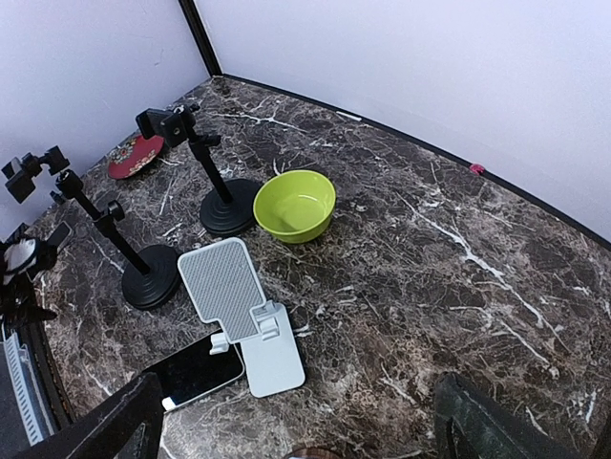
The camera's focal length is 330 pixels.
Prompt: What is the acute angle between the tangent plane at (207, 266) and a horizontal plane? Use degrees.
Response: ~49°.

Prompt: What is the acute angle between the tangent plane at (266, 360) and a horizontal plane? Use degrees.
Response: ~1°.

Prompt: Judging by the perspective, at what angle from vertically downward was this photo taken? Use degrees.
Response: ~38°.

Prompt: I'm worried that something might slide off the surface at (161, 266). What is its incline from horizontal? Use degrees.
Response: ~7°.

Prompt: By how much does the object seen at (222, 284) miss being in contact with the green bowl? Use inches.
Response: ~3 inches.

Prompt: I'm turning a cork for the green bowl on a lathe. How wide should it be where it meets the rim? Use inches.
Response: ~4 inches.

